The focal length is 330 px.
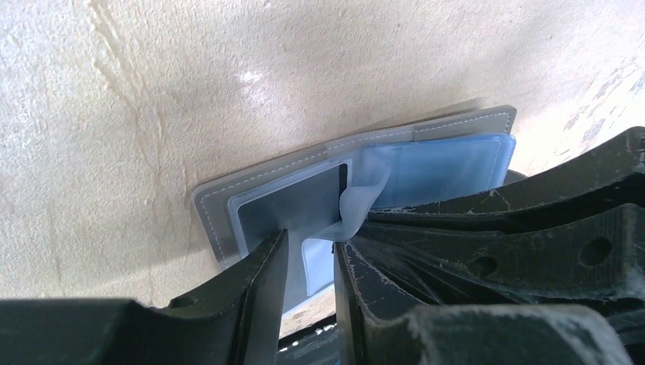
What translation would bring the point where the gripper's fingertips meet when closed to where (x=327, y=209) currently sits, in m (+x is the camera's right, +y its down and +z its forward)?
(0.008, -0.012, 0.013)

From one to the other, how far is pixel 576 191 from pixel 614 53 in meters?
0.185

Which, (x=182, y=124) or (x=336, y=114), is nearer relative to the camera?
(x=182, y=124)

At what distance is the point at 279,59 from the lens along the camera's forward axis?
0.370ft

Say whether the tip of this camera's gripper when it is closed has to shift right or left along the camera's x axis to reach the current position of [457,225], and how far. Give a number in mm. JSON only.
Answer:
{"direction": "right", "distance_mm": 59}

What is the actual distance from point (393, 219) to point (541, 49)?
0.418 feet

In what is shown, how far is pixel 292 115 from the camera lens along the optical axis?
12.7 cm

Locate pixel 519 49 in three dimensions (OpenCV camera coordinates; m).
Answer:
(0.100, -0.070, 0.168)

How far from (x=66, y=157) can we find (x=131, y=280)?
0.060 m

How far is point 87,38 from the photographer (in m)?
0.085

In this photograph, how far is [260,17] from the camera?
0.102 m

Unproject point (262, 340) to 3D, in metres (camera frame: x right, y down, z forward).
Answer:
(-0.017, 0.040, 0.084)

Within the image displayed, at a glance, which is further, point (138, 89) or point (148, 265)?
point (148, 265)

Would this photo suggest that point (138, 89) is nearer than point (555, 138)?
Yes

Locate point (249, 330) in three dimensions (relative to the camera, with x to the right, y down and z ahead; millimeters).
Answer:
(-17, 31, 70)

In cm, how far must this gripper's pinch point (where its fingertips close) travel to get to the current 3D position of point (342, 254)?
3.7

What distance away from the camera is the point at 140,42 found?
9.1cm

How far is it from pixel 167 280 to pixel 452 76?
162mm

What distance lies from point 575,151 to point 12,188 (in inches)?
13.78

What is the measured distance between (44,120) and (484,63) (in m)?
0.177

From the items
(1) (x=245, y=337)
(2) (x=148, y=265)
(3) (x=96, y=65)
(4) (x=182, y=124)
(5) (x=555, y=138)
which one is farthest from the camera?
(5) (x=555, y=138)

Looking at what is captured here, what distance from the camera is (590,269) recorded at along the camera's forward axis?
0.077 m

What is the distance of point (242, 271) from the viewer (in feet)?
0.313

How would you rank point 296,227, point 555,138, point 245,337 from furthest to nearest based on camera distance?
point 555,138
point 296,227
point 245,337

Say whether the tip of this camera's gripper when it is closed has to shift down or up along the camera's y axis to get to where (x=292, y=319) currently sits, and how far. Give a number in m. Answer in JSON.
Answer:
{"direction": "down", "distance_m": 0.063}

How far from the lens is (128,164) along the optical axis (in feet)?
0.356

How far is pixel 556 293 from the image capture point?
0.083 metres
